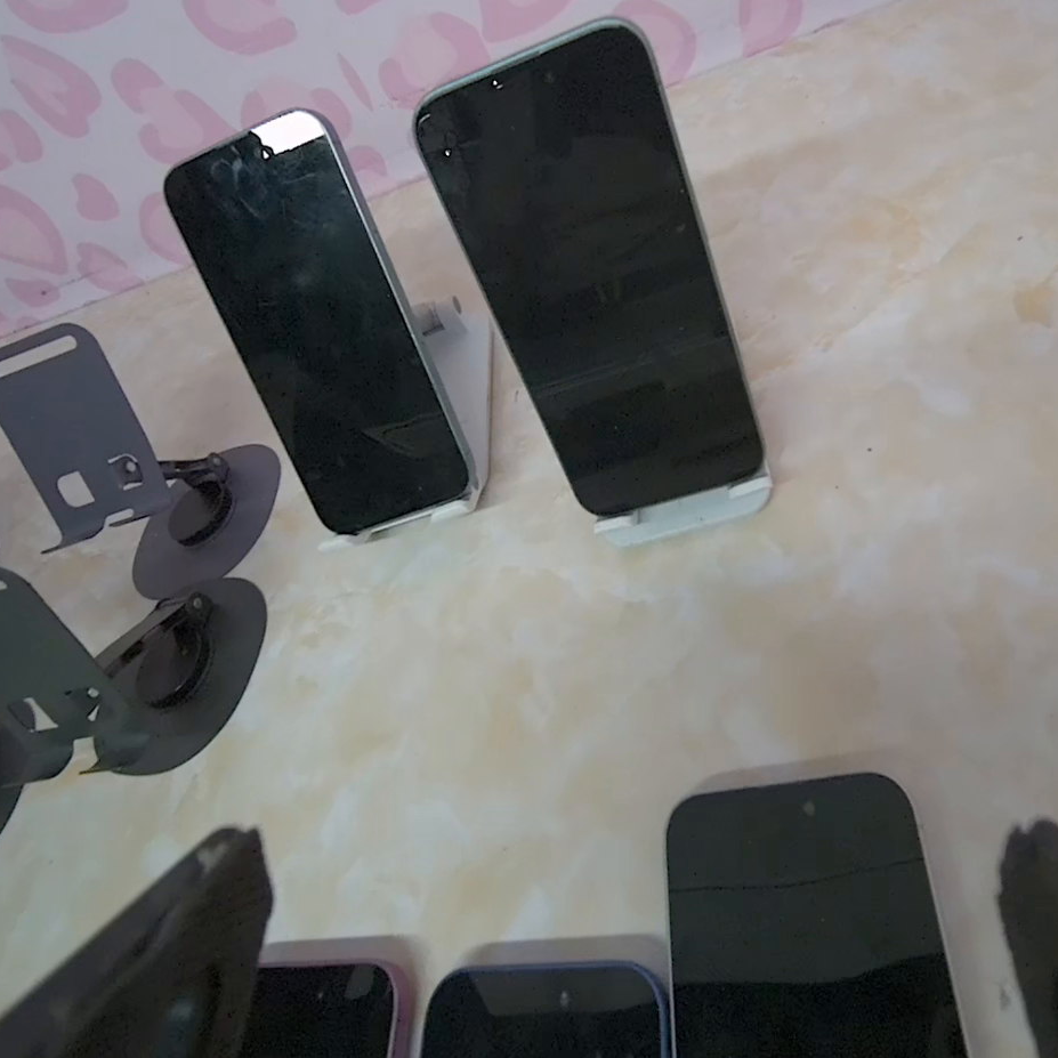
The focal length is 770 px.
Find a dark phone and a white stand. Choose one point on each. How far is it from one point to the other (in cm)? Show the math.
Dark phone: pixel (812, 983), depth ≈ 19.1 cm
White stand: pixel (728, 502), depth ≈ 27.7 cm
Offset across the image ≈ 10.5 cm
Depth offset = 27.7 − 19.1 = 8.6 cm
Distance = √(offset across the image² + depth offset²) = √(10.5² + 8.6²) = 13.6 cm
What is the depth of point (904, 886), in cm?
19.5
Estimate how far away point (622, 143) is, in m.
0.217
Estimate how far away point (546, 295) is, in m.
0.241
